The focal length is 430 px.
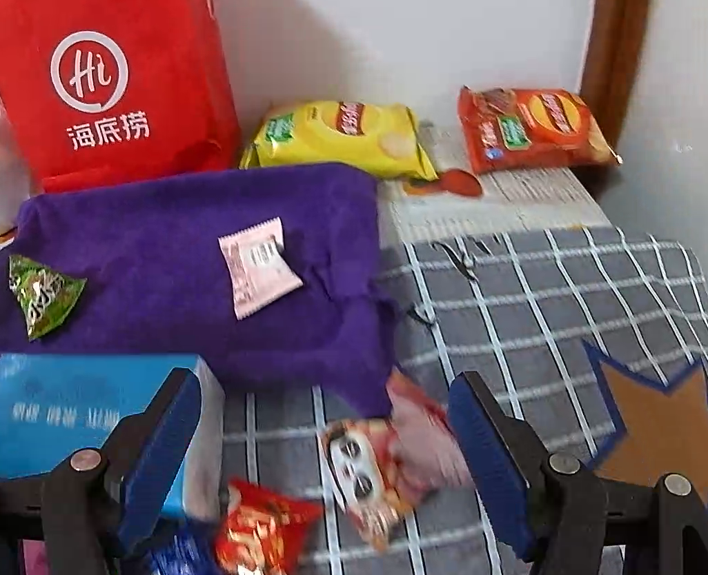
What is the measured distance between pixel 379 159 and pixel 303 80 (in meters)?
0.147

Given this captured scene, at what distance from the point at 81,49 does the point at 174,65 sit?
0.094 m

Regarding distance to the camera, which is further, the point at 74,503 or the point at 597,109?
the point at 597,109

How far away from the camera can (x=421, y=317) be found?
0.296 metres

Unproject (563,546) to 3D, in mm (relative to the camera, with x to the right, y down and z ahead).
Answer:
(34, 42, 53)

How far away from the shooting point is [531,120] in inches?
16.84

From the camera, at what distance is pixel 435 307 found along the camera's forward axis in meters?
0.301

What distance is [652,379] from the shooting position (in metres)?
0.252

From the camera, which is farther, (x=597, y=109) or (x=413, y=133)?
(x=597, y=109)

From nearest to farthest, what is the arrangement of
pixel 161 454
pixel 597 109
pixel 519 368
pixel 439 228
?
pixel 161 454 → pixel 519 368 → pixel 439 228 → pixel 597 109

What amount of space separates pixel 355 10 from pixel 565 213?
0.307 m

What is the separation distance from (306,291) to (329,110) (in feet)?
0.730

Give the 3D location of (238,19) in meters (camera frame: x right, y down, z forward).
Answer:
(-0.120, -0.287, 0.378)

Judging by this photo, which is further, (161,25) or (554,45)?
(554,45)

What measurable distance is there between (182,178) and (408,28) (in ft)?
0.971

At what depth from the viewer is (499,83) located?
18.45 inches

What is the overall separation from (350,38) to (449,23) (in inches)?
4.58

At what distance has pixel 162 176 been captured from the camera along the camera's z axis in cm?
38.2

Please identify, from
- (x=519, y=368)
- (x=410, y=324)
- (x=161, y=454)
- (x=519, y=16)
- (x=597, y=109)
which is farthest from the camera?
(x=597, y=109)

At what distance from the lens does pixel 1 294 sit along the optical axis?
28.0 centimetres

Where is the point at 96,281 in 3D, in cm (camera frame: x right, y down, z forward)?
(-22.3, -0.3, 32.1)

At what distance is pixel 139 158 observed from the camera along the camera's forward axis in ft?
1.198

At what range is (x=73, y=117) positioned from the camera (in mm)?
323
